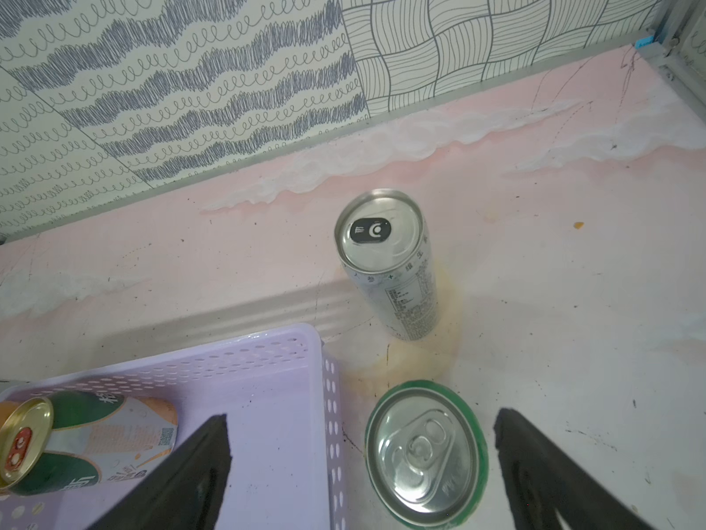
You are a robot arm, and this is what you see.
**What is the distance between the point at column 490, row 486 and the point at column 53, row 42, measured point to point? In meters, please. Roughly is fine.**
Around 0.62 m.

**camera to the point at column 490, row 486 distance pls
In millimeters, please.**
Close to 224 mm.

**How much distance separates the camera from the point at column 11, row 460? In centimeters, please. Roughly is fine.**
Estimated at 22 cm.

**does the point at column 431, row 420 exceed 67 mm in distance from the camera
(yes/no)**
Yes.

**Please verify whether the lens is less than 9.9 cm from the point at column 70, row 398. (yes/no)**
No.

